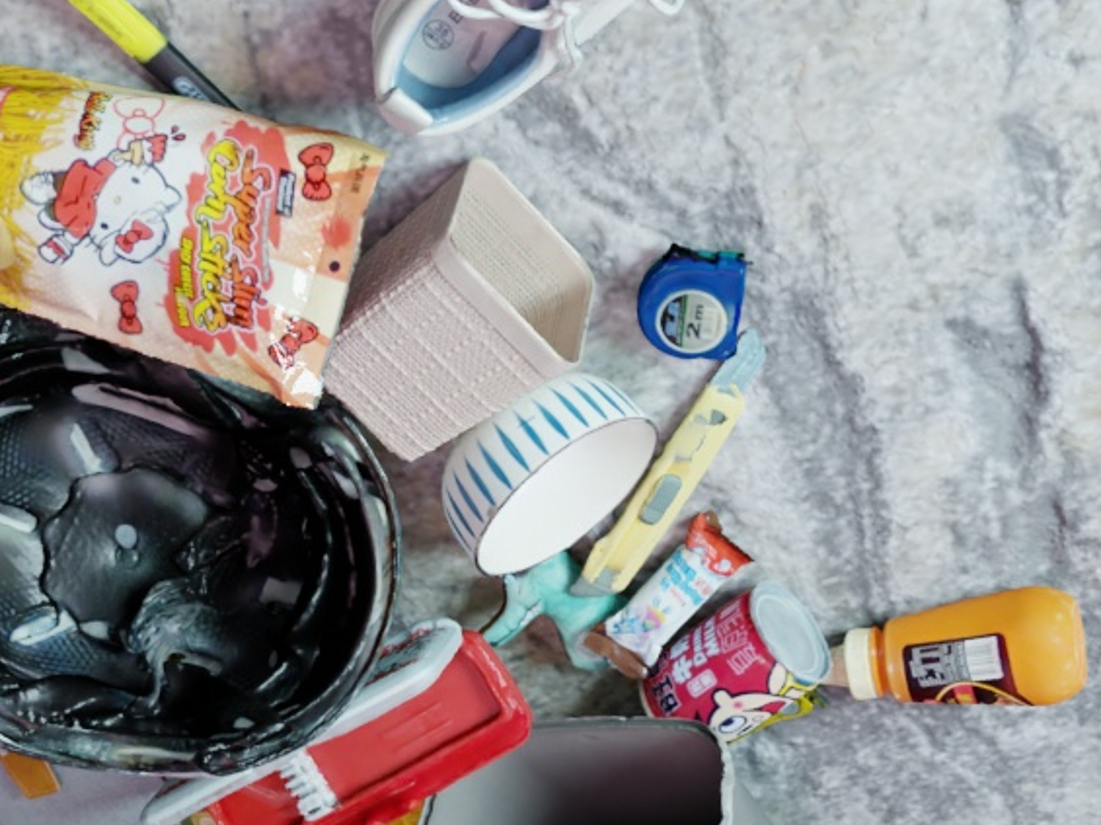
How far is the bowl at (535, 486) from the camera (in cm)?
91.5
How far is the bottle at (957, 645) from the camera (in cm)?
100.2
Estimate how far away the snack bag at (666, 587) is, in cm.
99.6
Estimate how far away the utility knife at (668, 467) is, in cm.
95.3
